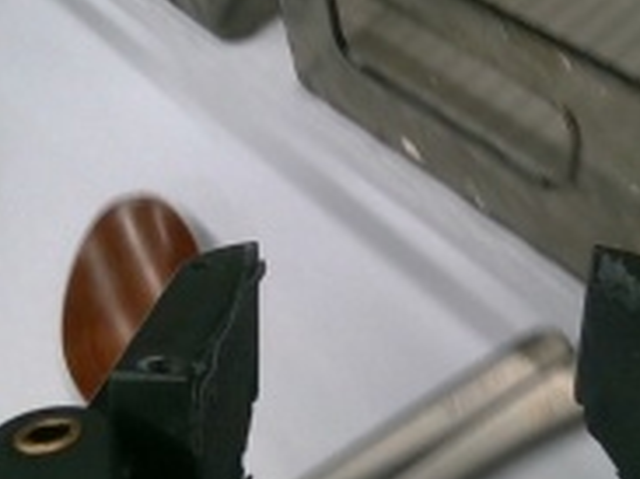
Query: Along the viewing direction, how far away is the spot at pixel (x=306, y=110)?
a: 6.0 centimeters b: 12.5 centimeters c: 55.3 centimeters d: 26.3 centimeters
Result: d
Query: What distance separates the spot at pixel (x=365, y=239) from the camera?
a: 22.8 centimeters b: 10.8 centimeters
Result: a
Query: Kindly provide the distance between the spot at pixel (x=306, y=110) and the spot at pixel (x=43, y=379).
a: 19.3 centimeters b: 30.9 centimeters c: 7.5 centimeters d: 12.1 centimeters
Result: d
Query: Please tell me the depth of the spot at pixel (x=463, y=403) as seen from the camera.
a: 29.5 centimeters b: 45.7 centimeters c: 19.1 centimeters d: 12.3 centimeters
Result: c
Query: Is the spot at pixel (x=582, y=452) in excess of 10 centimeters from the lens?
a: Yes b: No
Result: a
